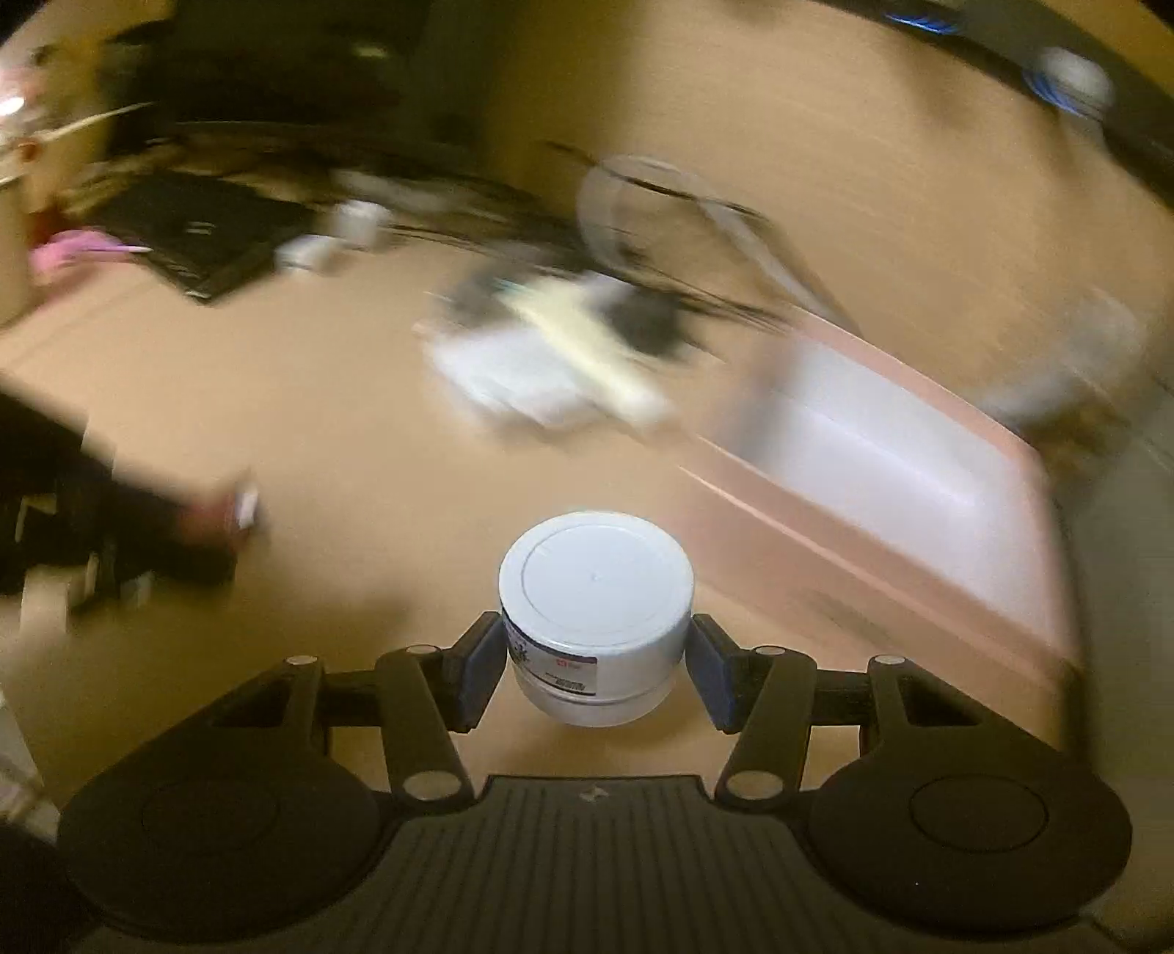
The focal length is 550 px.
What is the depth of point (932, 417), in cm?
33.8
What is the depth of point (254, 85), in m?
0.41
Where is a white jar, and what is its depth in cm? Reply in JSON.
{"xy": [596, 591], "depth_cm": 11.6}
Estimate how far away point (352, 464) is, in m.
0.28
